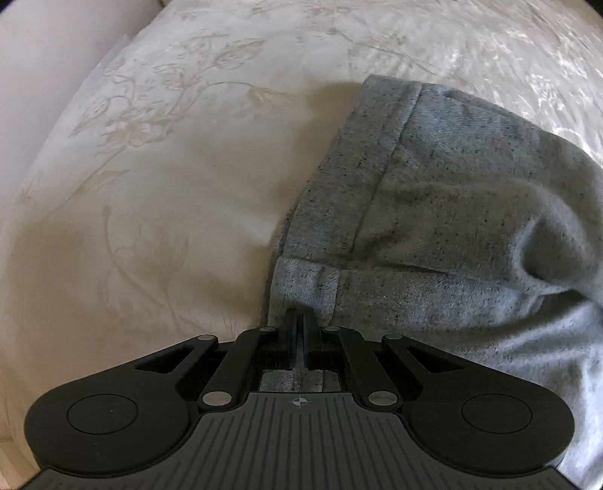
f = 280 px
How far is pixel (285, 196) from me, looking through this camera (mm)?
approx. 173 millimetres
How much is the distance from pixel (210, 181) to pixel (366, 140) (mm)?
approx. 105 millimetres
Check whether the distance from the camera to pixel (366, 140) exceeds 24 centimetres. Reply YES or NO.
NO
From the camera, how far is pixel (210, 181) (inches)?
approx. 7.1 inches
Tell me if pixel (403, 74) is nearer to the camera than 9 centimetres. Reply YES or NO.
NO
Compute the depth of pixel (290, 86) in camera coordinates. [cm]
approx. 20.1 centimetres
